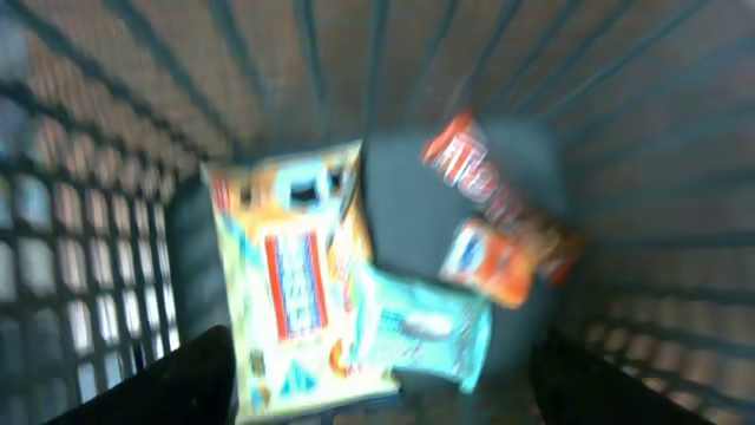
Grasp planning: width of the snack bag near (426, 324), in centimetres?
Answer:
My estimate is 7.4 centimetres.
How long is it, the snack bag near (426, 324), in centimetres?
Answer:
Roughly 11.8 centimetres.
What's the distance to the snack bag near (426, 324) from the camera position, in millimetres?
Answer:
About 320 millimetres from the camera.
